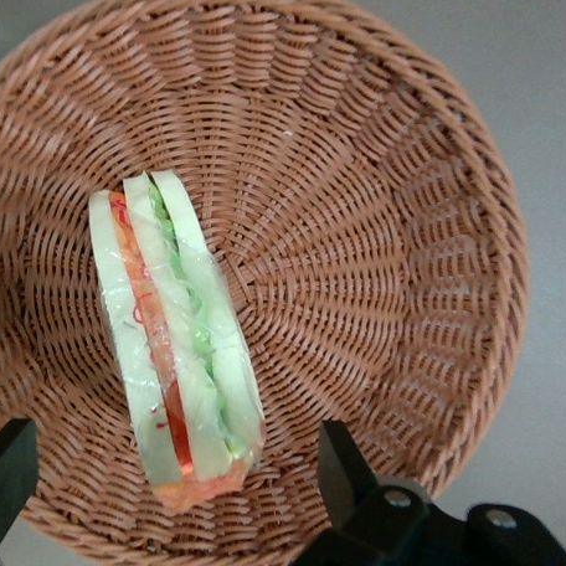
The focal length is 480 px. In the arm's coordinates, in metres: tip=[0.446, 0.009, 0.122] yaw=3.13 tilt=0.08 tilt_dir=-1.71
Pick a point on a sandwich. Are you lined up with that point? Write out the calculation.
Sandwich: at (176, 341)
Where the gripper would land: (182, 420)
Gap right in the image ~ -0.003 m
Gap up in the image ~ 0.025 m
Image right, in the arm's axes = (cos(yaw), sin(yaw)) = (cos(3.13), sin(3.13)) = (-1.000, 0.012)
Image up, in the arm's axes = (-sin(yaw), cos(yaw)) = (-0.012, -1.000)
Move = gap right * image right + gap up * image up = -0.003 * (-1.000, 0.012) + 0.025 * (-0.012, -1.000) = (0.003, -0.025) m
Target = tip + move = (0.446, 0.009) + (0.003, -0.025) = (0.449, -0.016) m
Distance to move = sqrt(0.003**2 + (-0.025)**2) = 0.025 m
Lined up (within 0.02 m)? 0.025 >= 0.02, so no
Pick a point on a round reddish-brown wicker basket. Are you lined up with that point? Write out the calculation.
Round reddish-brown wicker basket: at (374, 219)
Where the gripper would land: (182, 420)
Gap right in the image ~ 0.099 m
Gap up in the image ~ 0.073 m
Image right, in the arm's axes = (cos(yaw), sin(yaw)) = (cos(3.13), sin(3.13)) = (-1.000, 0.012)
Image up, in the arm's axes = (-sin(yaw), cos(yaw)) = (-0.012, -1.000)
Move = gap right * image right + gap up * image up = 0.099 * (-1.000, 0.012) + 0.073 * (-0.012, -1.000) = (-0.100, -0.072) m
Target = tip + move = (0.446, 0.009) + (-0.100, -0.072) = (0.346, -0.063) m
Distance to move = sqrt((-0.100)**2 + (-0.072)**2) = 0.123 m
Lined up (within 0.02 m)? 0.123 >= 0.02, so no
